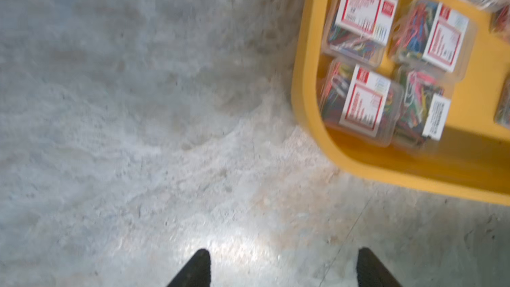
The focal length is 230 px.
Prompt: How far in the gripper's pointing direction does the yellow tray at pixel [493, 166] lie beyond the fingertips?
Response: 15.4 centimetres

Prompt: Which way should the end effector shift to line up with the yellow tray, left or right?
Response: right

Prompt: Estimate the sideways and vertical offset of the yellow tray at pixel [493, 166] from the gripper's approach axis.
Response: 24.5 centimetres to the right, then 6.9 centimetres down

